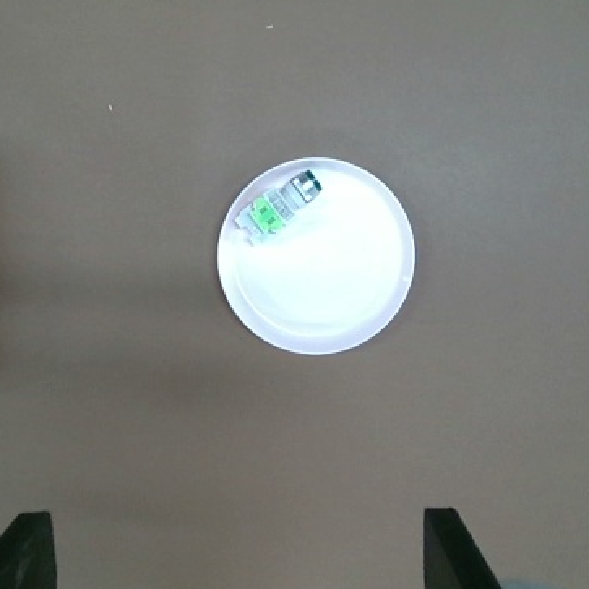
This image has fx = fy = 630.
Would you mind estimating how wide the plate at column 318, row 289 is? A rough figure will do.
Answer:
18 centimetres.
